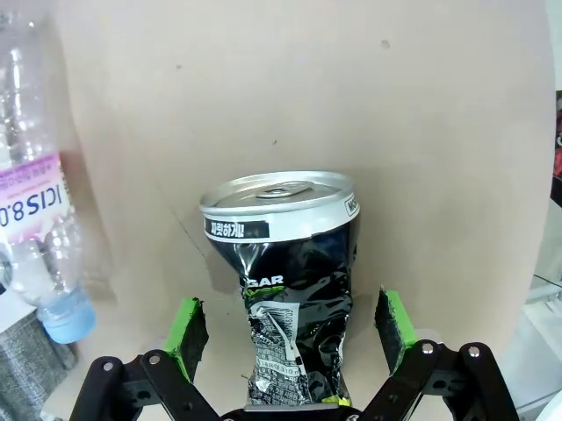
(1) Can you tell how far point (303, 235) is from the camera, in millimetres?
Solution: ~94 millimetres
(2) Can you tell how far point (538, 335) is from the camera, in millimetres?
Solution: ~951 millimetres
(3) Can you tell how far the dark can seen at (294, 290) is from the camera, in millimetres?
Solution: ~101 millimetres
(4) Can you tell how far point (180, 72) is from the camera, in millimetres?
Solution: ~123 millimetres
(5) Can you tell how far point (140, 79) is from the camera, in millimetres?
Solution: ~125 millimetres
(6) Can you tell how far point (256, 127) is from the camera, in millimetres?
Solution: ~130 millimetres
